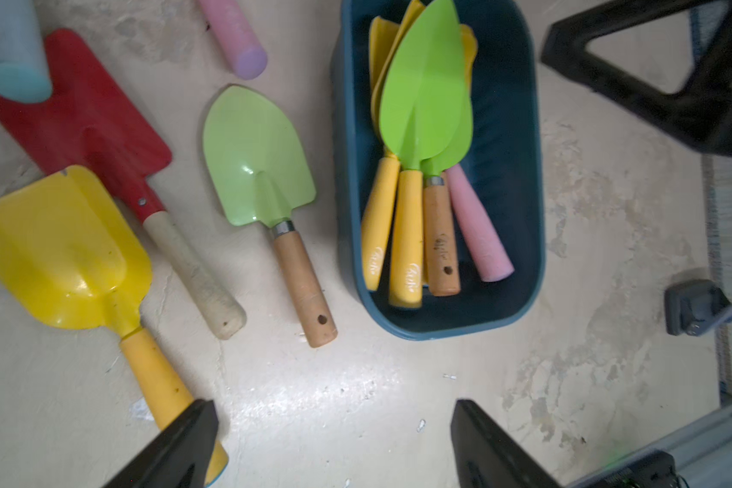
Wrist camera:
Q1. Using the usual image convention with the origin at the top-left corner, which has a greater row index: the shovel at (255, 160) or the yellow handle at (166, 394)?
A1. the yellow handle

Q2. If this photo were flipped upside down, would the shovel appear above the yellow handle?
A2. no

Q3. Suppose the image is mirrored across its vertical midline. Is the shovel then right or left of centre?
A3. right

